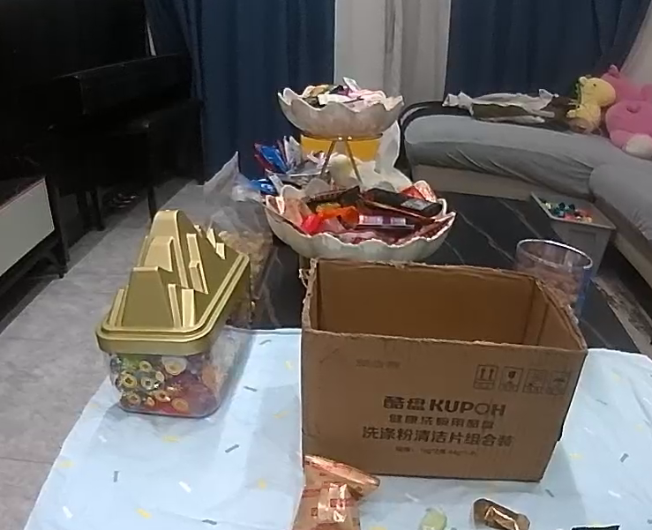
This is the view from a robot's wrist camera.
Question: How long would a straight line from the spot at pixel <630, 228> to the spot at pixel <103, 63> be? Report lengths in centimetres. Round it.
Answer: About 236 centimetres

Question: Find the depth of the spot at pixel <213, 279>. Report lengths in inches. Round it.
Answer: About 23 inches

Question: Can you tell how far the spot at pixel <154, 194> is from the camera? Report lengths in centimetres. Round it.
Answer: About 227 centimetres

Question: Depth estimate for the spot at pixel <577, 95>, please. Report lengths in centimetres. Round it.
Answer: About 257 centimetres

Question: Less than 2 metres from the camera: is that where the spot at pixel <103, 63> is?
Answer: No

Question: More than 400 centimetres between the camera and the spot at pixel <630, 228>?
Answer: No

